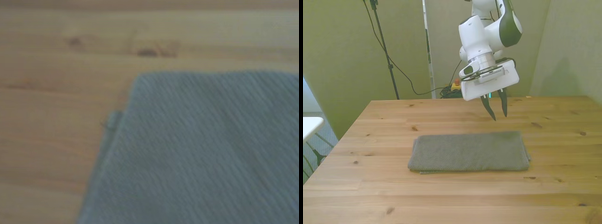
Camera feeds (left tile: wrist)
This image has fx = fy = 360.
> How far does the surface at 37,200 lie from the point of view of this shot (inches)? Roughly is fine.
The depth is 11 in.
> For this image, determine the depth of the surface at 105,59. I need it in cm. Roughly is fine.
Its depth is about 35 cm.
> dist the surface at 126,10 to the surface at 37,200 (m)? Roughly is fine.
roughly 0.21 m
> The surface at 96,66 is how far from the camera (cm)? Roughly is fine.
The surface at 96,66 sits about 34 cm away.
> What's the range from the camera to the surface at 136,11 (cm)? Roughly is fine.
Maybe 37 cm.
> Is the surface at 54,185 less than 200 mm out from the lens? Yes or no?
no
